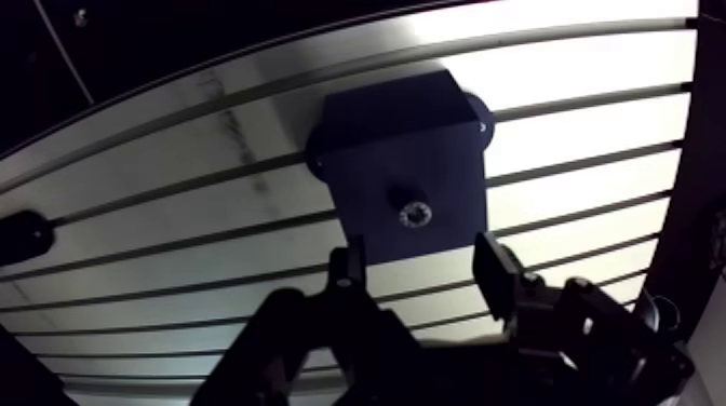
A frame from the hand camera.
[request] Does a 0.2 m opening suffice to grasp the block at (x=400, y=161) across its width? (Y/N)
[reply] Y
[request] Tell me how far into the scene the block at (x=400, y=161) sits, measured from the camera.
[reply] I'd estimate 18.5 cm.
